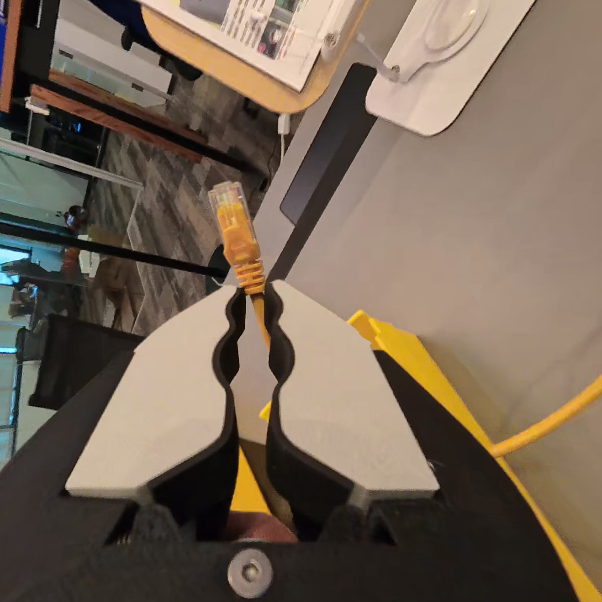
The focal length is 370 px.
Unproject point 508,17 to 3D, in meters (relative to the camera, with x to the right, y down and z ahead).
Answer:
(0.211, -0.297, 0.436)

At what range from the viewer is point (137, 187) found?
3913 mm

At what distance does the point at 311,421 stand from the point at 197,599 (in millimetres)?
37

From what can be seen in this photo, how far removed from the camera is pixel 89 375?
119.6 cm

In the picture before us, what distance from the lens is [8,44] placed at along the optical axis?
113.0cm

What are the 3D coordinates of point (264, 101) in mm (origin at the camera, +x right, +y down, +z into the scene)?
(-44, -219, 416)

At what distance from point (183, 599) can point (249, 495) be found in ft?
2.122

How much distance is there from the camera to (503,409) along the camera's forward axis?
0.377 meters

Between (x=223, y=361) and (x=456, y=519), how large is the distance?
0.059 meters

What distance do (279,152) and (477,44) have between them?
164.7cm

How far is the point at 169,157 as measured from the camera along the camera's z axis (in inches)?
133.48

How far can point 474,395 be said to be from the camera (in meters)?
0.397

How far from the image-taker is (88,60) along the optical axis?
3.118 metres

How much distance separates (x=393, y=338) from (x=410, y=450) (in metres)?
0.339

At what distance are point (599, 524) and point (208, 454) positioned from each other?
1.247 feet

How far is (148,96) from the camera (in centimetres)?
375.7

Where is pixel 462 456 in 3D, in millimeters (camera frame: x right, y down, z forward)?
(29, 29, 72)

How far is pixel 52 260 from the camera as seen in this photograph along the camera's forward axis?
14.016 feet
